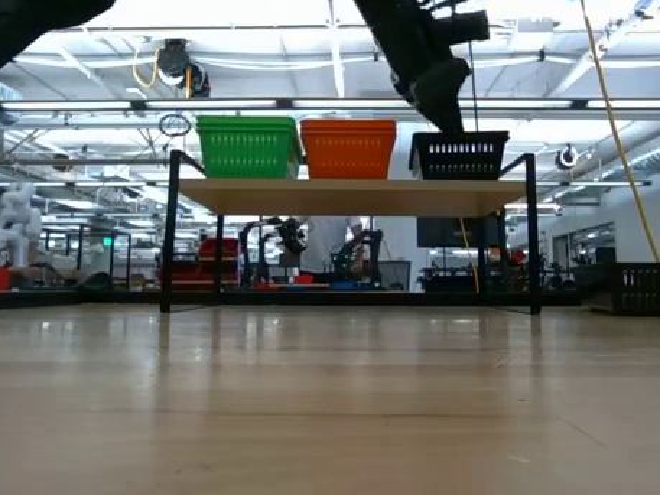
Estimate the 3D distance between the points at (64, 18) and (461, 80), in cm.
37.4
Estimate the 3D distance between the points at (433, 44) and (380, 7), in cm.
6.5
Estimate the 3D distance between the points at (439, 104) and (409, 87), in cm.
7.2
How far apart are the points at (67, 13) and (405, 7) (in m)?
0.320
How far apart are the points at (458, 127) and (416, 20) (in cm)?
12.0
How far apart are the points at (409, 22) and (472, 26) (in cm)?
6.7
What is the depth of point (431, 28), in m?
0.482
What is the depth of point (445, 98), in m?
0.507
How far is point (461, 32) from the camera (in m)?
0.487
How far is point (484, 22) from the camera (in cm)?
48.7
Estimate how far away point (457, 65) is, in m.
0.434
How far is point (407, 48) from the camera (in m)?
0.487
